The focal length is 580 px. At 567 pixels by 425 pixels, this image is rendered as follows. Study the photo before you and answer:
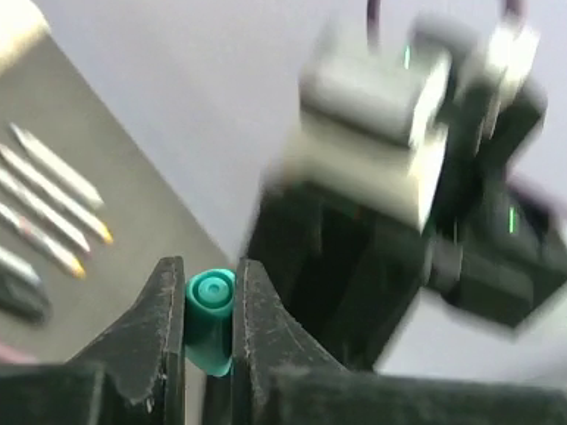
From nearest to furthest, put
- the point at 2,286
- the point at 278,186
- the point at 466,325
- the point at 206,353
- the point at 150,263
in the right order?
the point at 206,353, the point at 278,186, the point at 2,286, the point at 150,263, the point at 466,325

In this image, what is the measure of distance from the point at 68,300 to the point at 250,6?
37.9cm

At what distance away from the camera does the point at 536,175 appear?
671 millimetres

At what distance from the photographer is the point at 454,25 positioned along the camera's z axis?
0.618m

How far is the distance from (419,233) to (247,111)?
20.00 inches

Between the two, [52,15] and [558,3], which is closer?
[558,3]

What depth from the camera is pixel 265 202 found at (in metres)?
0.208

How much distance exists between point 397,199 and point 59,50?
0.543m

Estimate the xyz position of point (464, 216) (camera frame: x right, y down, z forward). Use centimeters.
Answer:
(9.0, 0.2, 30.1)

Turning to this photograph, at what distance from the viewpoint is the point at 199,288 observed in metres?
0.120

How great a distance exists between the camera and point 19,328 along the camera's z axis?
16.07 inches

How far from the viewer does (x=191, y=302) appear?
0.117 meters

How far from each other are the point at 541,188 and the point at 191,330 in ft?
2.098

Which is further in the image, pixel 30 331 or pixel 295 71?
pixel 295 71

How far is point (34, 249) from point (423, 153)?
0.362 meters

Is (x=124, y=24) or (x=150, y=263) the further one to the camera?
(x=124, y=24)

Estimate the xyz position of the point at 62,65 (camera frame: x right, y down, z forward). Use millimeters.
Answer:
(-248, -165, 620)

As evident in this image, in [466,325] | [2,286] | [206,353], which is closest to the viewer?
[206,353]

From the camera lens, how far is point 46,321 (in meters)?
0.433

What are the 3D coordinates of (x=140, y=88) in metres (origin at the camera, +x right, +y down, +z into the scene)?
(-0.178, -0.153, 0.698)

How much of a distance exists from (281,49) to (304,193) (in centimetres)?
47.9

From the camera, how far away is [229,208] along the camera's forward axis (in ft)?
2.479

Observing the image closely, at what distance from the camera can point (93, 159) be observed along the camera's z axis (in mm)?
584
